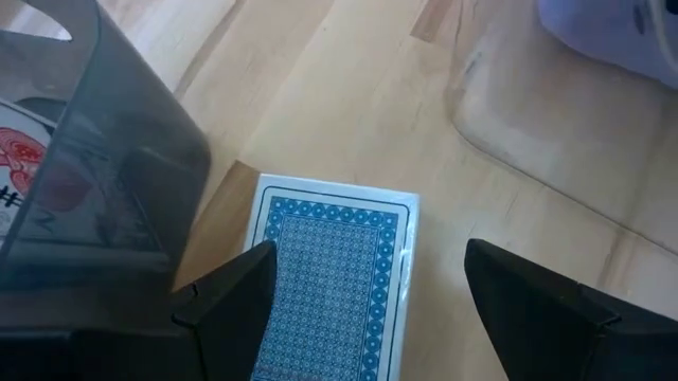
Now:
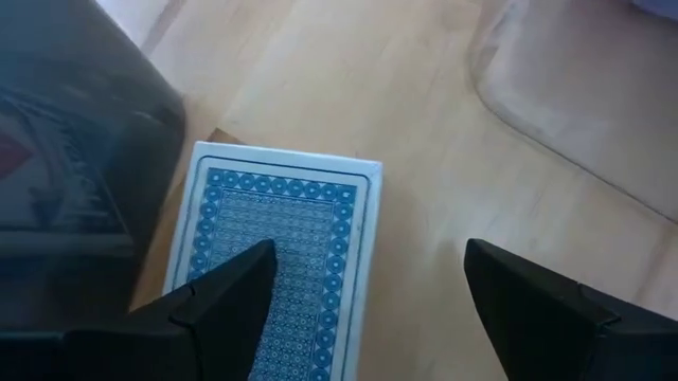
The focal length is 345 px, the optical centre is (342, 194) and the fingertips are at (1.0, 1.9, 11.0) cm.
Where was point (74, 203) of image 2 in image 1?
[124, 226]
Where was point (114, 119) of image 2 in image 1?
[155, 156]
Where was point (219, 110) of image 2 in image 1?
[238, 145]
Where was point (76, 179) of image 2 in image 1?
[124, 206]
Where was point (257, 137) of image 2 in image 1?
[272, 166]
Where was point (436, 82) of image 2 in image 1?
[420, 116]
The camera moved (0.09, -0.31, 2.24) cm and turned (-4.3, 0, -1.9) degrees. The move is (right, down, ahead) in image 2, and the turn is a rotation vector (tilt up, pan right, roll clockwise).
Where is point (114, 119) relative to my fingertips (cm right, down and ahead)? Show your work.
Match in image 1: (155, 156)
Lens distortion: small
Without the rotation = (155, 156) rotated by (4.3, 0, 1.9) degrees = (155, 123)
Shift in x = 155 − 114 = 41 px
Pixels from centre = 155 − 342 = -187 px
Depth = (focal length × move right − pixels from centre × move ahead) ÷ shift = (345 × 0.09 − (-187) × 2.24) ÷ 41 = (31.05 − (-418.88)) ÷ 41 = 449.93 ÷ 41 = 11.0 cm
Right of the camera = (x − centre x) × depth ÷ focal length = (114 − 342) × 11.0 ÷ 345 = -7.3 cm
Down from the camera = (y − centre y) × depth ÷ focal length = (119 − 194) × 11.0 ÷ 345 = -2.4 cm
From the fingertips = (right, down, depth) − fingertips = (-7.3, -2.4, 11.0) − (1.0, 1.9, 11.0) = (-8.3, -4.3, 0.0) cm
Would closing now pinch that exact spot? no
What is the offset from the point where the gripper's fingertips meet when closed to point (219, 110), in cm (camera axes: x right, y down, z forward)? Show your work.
Match in image 1: (238, 145)
Lens distortion: small
Without the rotation = (238, 145) rotated by (4.3, 0, 1.9) degrees = (239, 115)
Shift in x = 239 − 219 = 20 px
Pixels from centre = 239 − 342 = -103 px
Depth = (focal length × move right − pixels from centre × move ahead) ÷ shift = (345 × 0.09 − (-103) × 2.24) ÷ 20 = (31.05 − (-230.72)) ÷ 20 = 261.77 ÷ 20 = 13.1 cm
Right of the camera = (x − centre x) × depth ÷ focal length = (219 − 342) × 13.1 ÷ 345 = -4.7 cm
Down from the camera = (y − centre y) × depth ÷ focal length = (110 − 194) × 13.1 ÷ 345 = -3.2 cm
From the fingertips = (right, down, depth) − fingertips = (-4.7, -3.2, 13.1) − (1.0, 1.9, 11.0) = (-5.7, -5.1, 2.1) cm
Would closing now pinch that exact spot? no
